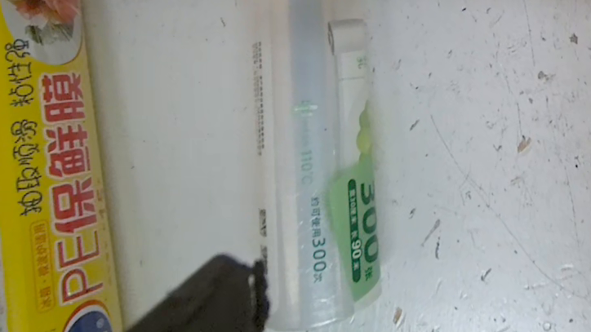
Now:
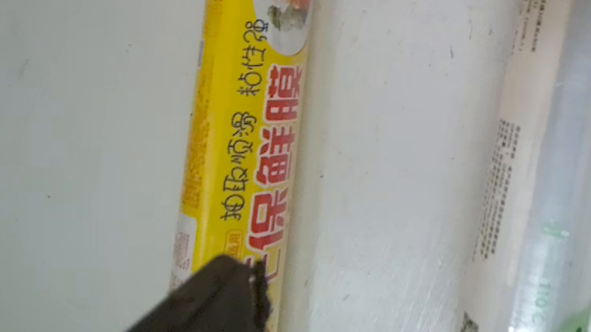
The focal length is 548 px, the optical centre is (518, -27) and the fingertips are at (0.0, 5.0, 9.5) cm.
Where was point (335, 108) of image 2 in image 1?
[130, 106]
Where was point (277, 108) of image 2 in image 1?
[58, 110]
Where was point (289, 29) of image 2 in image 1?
[53, 42]
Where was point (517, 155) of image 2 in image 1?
[264, 64]
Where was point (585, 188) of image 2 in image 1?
[325, 69]
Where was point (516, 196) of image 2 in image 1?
[270, 95]
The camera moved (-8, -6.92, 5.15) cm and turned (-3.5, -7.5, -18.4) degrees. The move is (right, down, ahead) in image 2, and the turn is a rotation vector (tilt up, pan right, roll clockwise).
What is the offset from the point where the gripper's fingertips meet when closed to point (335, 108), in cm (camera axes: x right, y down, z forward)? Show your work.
Match in image 1: (130, 106)
Lens distortion: small
With the camera's turn undone = (130, 106) rotated by (3.5, 7.5, 18.4) degrees = (216, -44)
Parallax in y = -44 - 108 = -152 px
Pixels from centre = -44 - (-27) = -17 px
Depth = (focal length * move down - pixels from centre * move ahead) / parallax = (548 * (-6.92) - (-17) * 5.15) / (-152) = (-3792.16 - (-87.55)) / (-152) = -3704.61 / (-152) = 24.4 cm
Right of the camera: about -8.1 cm
Down from the camera: about 5.6 cm
Offset = (right, down, depth) - fingertips = (-8.1, 5.6, 24.4) - (0.0, 5.0, 9.5) = (-8.1, 0.6, 14.9) cm
Between the fingers? no
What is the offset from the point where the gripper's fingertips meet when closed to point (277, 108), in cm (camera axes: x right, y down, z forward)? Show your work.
Match in image 1: (58, 110)
Lens distortion: small
With the camera's turn undone = (58, 110) rotated by (3.5, 7.5, 18.4) degrees = (158, -61)
Parallax in y = -61 - 108 = -169 px
Pixels from centre = -61 - (-27) = -34 px
Depth = (focal length * move down - pixels from centre * move ahead) / parallax = (548 * (-6.92) - (-34) * 5.15) / (-169) = (-3792.16 - (-175.1)) / (-169) = -3617.06 / (-169) = 21.4 cm
Right of the camera: about -9.4 cm
Down from the camera: about 5.0 cm
Offset = (right, down, depth) - fingertips = (-9.4, 5.0, 21.4) - (0.0, 5.0, 9.5) = (-9.4, 0.0, 11.9) cm
Between the fingers? no
